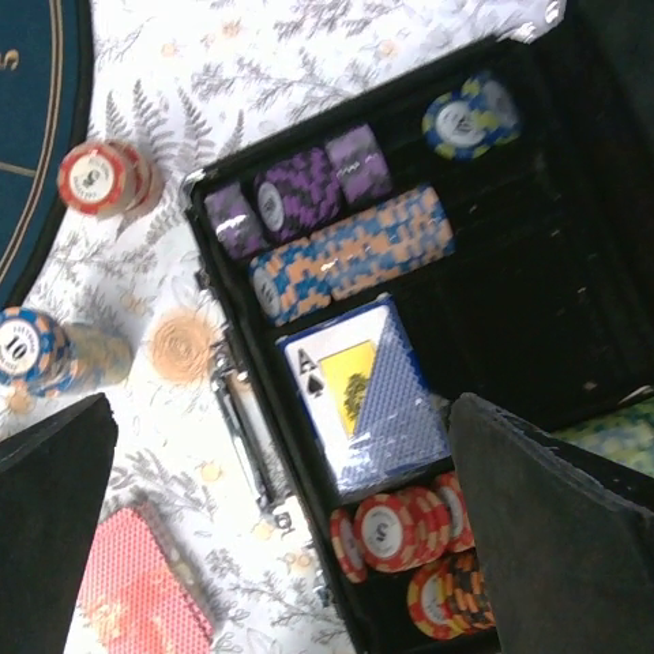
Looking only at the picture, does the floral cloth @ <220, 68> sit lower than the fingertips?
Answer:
no
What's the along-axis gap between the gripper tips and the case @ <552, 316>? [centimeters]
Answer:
13.0 cm
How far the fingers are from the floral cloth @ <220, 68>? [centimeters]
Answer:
28.5 cm
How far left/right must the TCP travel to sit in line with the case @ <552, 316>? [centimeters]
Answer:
14.7 cm to the right
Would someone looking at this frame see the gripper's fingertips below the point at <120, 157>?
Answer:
yes
